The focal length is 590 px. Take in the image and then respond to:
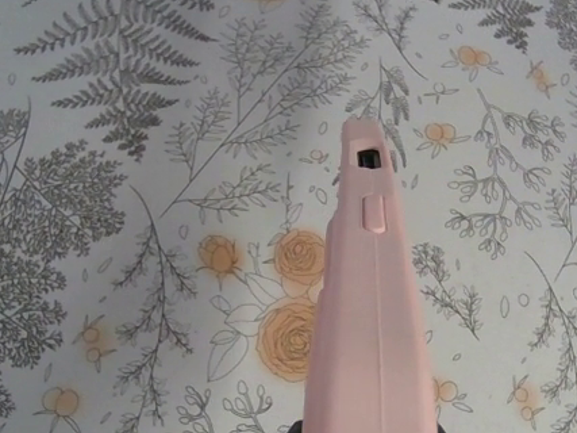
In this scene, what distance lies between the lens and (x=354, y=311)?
0.235 ft

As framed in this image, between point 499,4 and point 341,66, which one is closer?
point 341,66

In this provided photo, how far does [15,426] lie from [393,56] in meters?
0.27

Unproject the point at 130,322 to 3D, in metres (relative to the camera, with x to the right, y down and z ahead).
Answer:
(-0.071, 0.049, 0.275)

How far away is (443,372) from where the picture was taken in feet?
0.89

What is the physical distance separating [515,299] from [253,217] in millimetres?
140

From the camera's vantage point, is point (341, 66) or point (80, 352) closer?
point (80, 352)

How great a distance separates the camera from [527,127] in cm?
32.4

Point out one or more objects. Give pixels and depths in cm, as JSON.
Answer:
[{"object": "phone case", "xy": [369, 363], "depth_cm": 6.2}]

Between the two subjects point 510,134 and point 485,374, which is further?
point 510,134

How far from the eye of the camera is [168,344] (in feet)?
0.89

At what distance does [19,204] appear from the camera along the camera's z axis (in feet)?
0.96

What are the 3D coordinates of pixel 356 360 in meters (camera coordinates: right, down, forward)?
(0.008, 0.016, 0.063)

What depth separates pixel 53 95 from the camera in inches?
12.40

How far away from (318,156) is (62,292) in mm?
140

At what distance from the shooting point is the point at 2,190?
0.29m

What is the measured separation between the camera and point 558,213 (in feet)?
1.00

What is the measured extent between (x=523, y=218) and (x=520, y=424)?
0.11m
